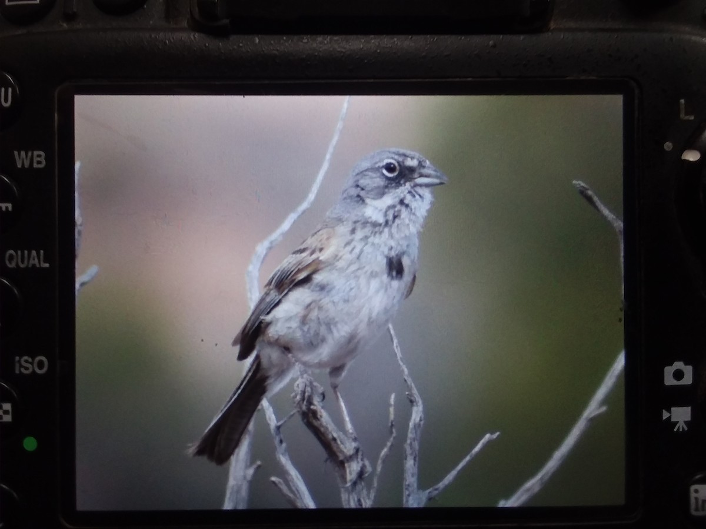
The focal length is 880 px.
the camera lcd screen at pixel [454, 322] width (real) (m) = 0.064
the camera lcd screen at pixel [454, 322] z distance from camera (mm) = 105
